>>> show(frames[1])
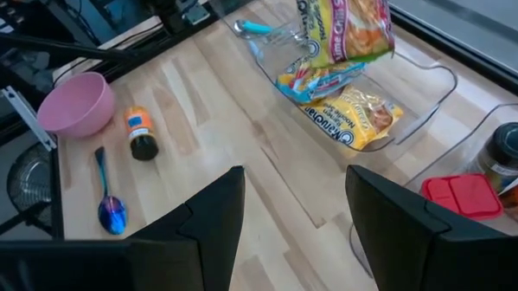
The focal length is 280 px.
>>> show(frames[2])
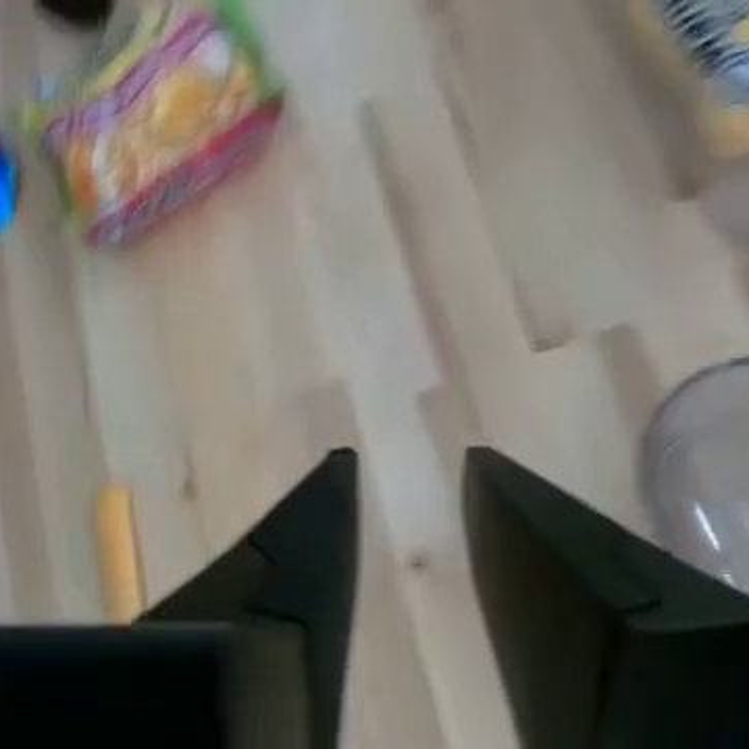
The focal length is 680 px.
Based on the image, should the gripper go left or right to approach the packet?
Left
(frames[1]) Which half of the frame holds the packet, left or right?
Right
